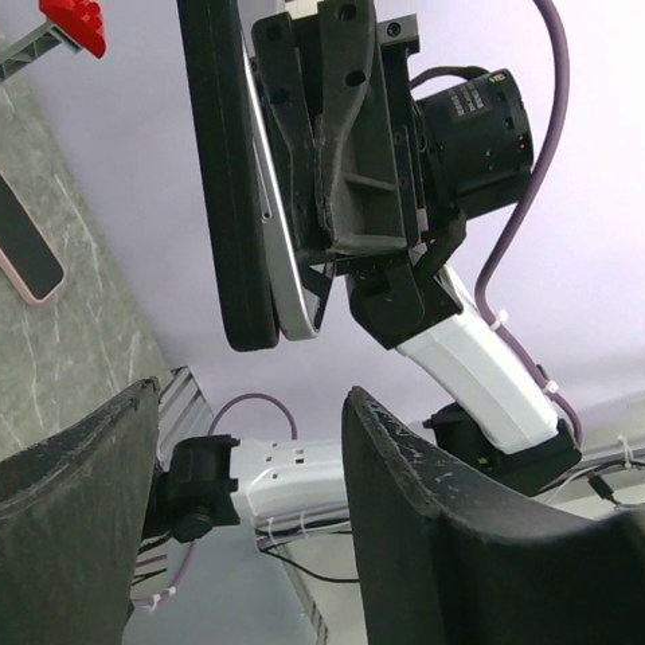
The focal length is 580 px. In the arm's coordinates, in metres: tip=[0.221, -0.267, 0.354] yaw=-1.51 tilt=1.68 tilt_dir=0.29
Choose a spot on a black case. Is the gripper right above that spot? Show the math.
Black case: pixel (233, 174)
Going straight down, the gripper lands: left of the image
Gap right in the image ≈ -0.049 m (measured parallel to the ground, though from here the point appears right of the landing spot)
Gap up in the image ≈ 0.011 m
Image right, in the arm's axes = (cos(yaw), sin(yaw)) = (cos(-1.51), sin(-1.51)) = (0.061, -0.998)
Image up, in the arm's axes = (-sin(yaw), cos(yaw)) = (0.998, 0.061)
Move = gap right × image right + gap up × image up = -0.049 × (0.061, -0.998) + 0.011 × (0.998, 0.061) = (0.008, 0.050) m
Goal = tip + move = (0.221, -0.267) + (0.008, 0.050) = (0.229, -0.217) m
Length of the move = √(0.008² + 0.050²) = 0.051 m
Lined up (within 0.02 m)? 0.051 ≥ 0.02, so no
